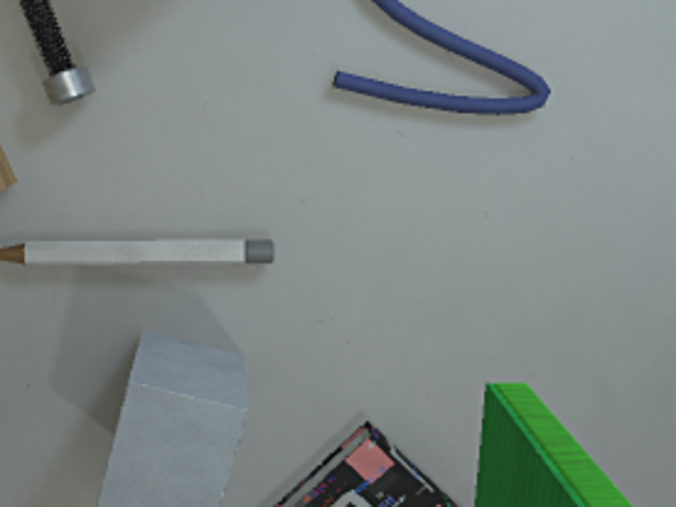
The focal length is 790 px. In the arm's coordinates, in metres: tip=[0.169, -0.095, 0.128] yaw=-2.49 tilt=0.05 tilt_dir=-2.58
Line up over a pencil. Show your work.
Pencil: at (136, 252)
Going straight down, the gripper lands at: (203, 201)
Gap right in the image: about -0.027 m
Gap up in the image: about -0.019 m
Image right, in the arm's axes = (cos(yaw), sin(yaw)) = (cos(-2.49), sin(-2.49)) = (-0.795, -0.606)
Image up, in the arm's axes = (-sin(yaw), cos(yaw)) = (0.606, -0.795)
Move = gap right * image right + gap up * image up = -0.027 * (-0.795, -0.606) + (-0.019) * (0.606, -0.795) = (0.010, 0.031) m
Goal = tip + move = (0.169, -0.095) + (0.010, 0.031) = (0.179, -0.064) m
Length of the move = sqrt(0.010^2 + 0.031^2) = 0.033 m
Already lined up (within 0.02 m)? 0.033 >= 0.02, so no
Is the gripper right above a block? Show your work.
Block: at (175, 431)
Going straight down, the gripper lands at: (203, 201)
Gap right in the image: about -0.010 m
Gap up in the image: about -0.076 m
Image right, in the arm's axes = (cos(yaw), sin(yaw)) = (cos(-2.49), sin(-2.49)) = (-0.795, -0.606)
Image up, in the arm's axes = (-sin(yaw), cos(yaw)) = (0.606, -0.795)
Move = gap right * image right + gap up * image up = -0.010 * (-0.795, -0.606) + (-0.076) * (0.606, -0.795) = (-0.038, 0.066) m
Goal = tip + move = (0.169, -0.095) + (-0.038, 0.066) = (0.131, -0.029) m
Length of the move = sqrt((-0.038)^2 + 0.066^2) = 0.076 m
Lined up (within 0.02 m)? 0.076 >= 0.02, so no
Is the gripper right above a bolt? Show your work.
Bolt: at (38, 11)
Going straight down, the gripper lands at: (203, 201)
Gap right in the image: about -0.062 m
Gap up in the image: about 0.075 m
Image right, in the arm's axes = (cos(yaw), sin(yaw)) = (cos(-2.49), sin(-2.49)) = (-0.795, -0.606)
Image up, in the arm's axes = (-sin(yaw), cos(yaw)) = (0.606, -0.795)
Move = gap right * image right + gap up * image up = -0.062 * (-0.795, -0.606) + 0.075 * (0.606, -0.795) = (0.095, -0.022) m
Goal = tip + move = (0.169, -0.095) + (0.095, -0.022) = (0.264, -0.117) m
Length of the move = sqrt(0.095^2 + (-0.022)^2) = 0.098 m
Lined up (within 0.02 m)? 0.098 >= 0.02, so no
